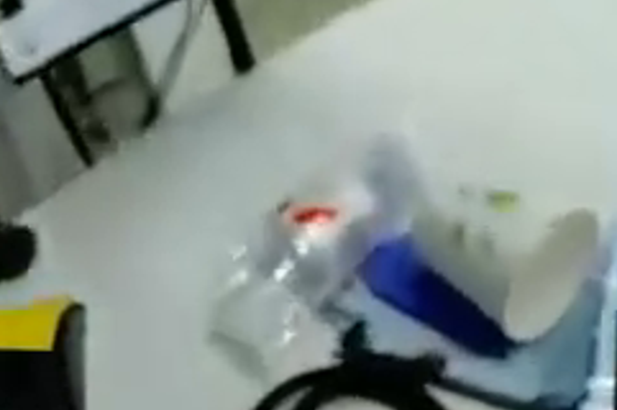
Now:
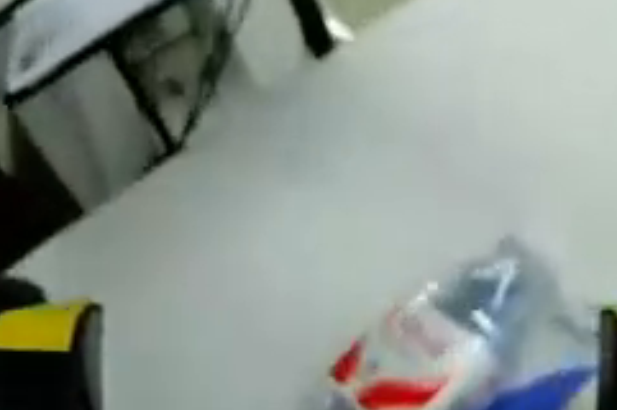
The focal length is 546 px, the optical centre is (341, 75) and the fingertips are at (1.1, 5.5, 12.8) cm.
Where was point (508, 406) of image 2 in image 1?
[392, 246]
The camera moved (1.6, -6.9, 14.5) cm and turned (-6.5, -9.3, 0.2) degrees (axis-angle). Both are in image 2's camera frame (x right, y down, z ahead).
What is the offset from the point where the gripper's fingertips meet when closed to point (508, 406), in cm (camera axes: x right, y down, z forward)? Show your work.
In image 1: (392, 246)
Lens distortion: too large to triangulate
Depth ≈ 19.1 cm
Right of the camera ≈ 7.0 cm
Down from the camera ≈ 13.9 cm
Offset = (right, down, depth) − fingertips = (7.0, 13.9, 19.1) − (1.1, 5.5, 12.8) = (5.9, 8.4, 6.3) cm
Between the fingers? no
